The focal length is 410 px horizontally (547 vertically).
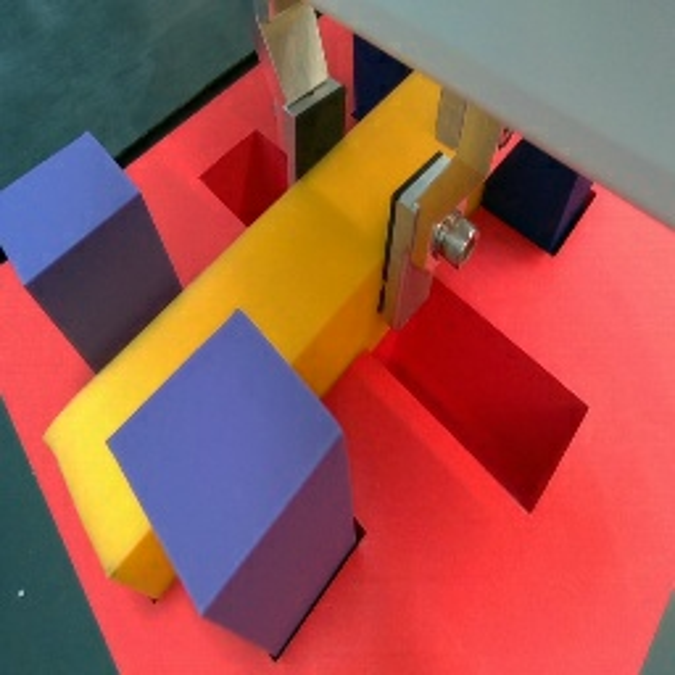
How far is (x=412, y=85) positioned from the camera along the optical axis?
0.15 m

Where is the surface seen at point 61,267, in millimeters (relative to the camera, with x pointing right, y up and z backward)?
(-64, 13, -98)

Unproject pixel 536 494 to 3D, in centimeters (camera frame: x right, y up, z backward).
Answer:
(6.5, -3.6, -12.9)

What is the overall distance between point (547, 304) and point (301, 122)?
0.310 feet

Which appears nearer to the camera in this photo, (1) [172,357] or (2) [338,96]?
(1) [172,357]

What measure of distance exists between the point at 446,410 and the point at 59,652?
0.17 metres

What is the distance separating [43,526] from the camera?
0.588 feet

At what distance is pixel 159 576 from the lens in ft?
0.34

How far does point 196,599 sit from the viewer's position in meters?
0.06

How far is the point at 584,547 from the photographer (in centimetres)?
10.9

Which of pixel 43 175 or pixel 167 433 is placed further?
pixel 43 175

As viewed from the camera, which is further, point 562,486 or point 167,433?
point 562,486

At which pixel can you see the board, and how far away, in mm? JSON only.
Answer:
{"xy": [568, 568], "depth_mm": 107}

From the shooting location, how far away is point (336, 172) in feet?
0.44

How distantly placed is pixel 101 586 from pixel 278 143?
0.15 m

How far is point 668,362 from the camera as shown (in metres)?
0.13

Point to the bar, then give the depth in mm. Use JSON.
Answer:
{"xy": [280, 264], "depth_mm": 119}

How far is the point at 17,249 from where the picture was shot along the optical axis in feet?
0.32

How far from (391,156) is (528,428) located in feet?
0.29
